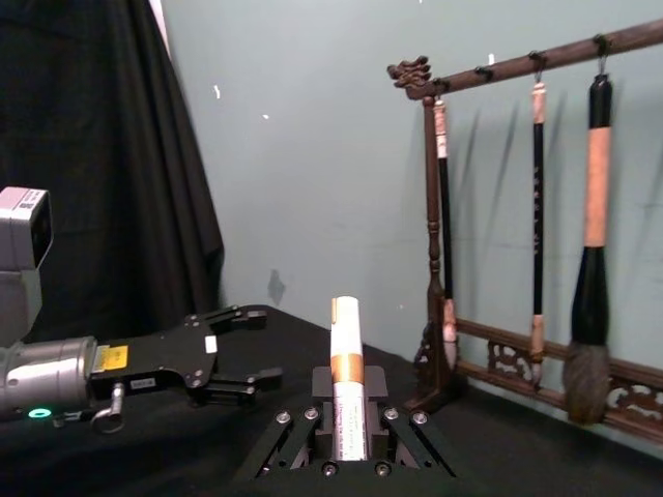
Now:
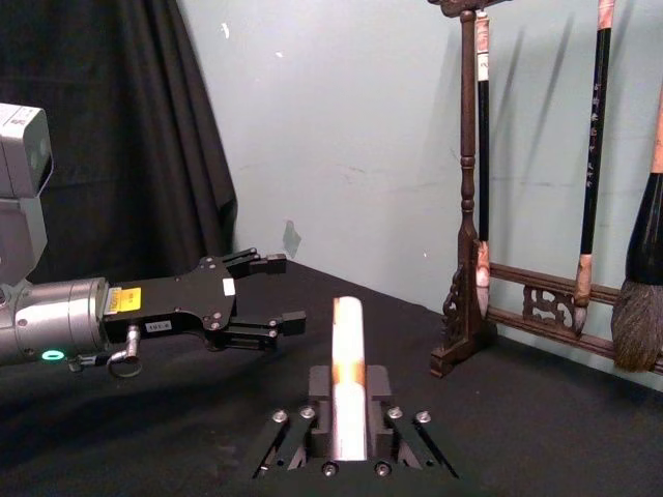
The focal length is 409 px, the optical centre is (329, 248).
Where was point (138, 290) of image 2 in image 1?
[124, 348]
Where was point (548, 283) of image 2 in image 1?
[508, 339]
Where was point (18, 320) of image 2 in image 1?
[9, 380]
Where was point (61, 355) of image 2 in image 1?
[48, 413]
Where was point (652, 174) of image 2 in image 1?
[585, 248]
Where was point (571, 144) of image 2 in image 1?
[525, 211]
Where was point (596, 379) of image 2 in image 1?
[557, 430]
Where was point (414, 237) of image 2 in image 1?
[391, 290]
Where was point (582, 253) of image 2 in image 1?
[534, 313]
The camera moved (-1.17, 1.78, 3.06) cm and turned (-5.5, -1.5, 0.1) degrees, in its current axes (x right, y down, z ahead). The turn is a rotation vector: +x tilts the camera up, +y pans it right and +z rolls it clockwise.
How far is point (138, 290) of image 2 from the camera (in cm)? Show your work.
Same point in image 1: (124, 348)
Lens distortion: small
Corrected for the turn = (124, 348) rotated by (5.5, 1.5, -0.1) degrees = (141, 307)
Shift in y = 307 − 290 = 17 px
Pixels from centre = 307 − 248 = 59 px
Depth = (focal length × move down − pixels from centre × move ahead) / shift = (409 × 1.78 − 59 × 3.06) / 17 = (728.02 − 180.54) / 17 = 547.48 / 17 = 32.2 cm
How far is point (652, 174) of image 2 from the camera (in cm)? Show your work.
Same point in image 1: (585, 248)
Lens distortion: small
Corrected for the turn = (585, 248) rotated by (5.5, 1.5, -0.1) degrees = (601, 208)
Shift in x = 601 − 652 = -51 px
Pixels from centre = 601 − 329 = 272 px
Depth = (focal length × move right − pixels from centre × move ahead) / shift = (409 × (-1.17) − 272 × 3.06) / (-51) = (-478.53 − 832.32) / (-51) = -1310.85 / (-51) = 25.7 cm
